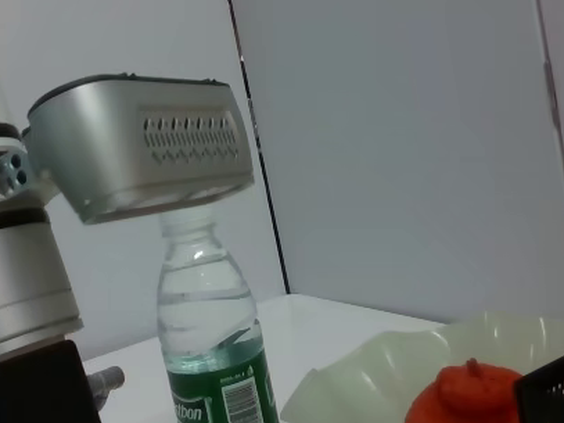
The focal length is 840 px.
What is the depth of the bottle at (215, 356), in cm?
48.9
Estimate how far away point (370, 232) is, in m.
0.814
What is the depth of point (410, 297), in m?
0.782
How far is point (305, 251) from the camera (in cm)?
92.5
